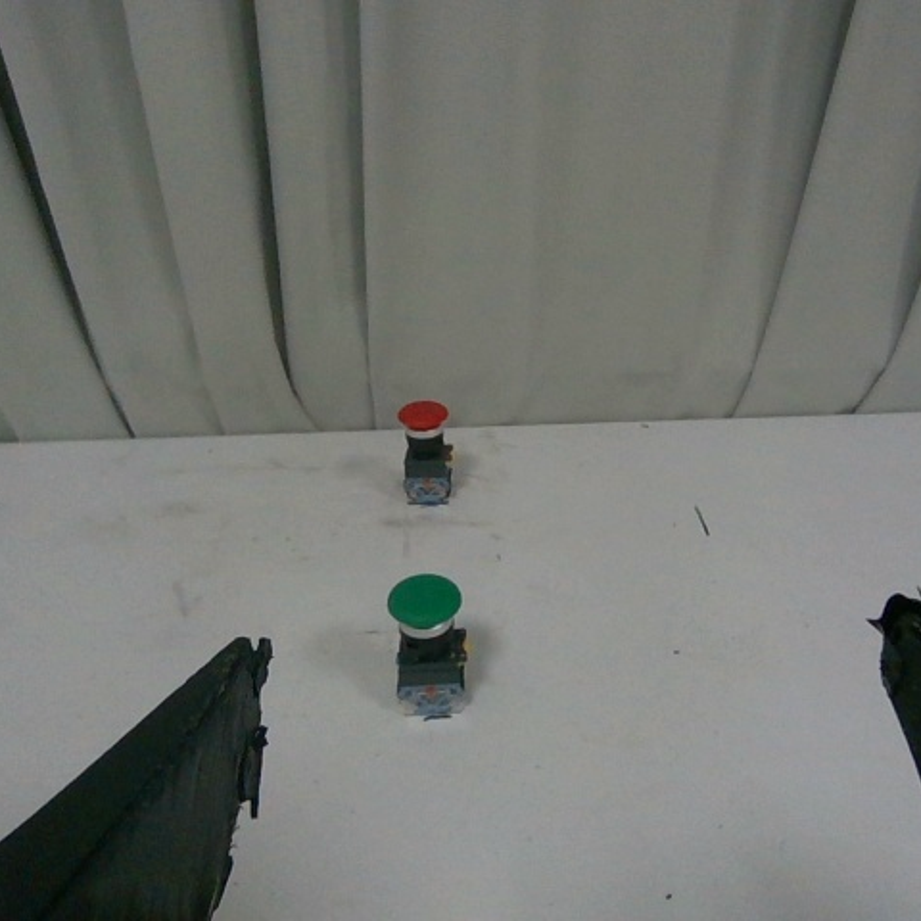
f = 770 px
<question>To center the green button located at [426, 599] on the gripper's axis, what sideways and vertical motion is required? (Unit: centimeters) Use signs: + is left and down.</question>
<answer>(+3.7, +18.5)</answer>
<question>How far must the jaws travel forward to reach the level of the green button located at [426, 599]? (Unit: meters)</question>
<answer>0.232</answer>
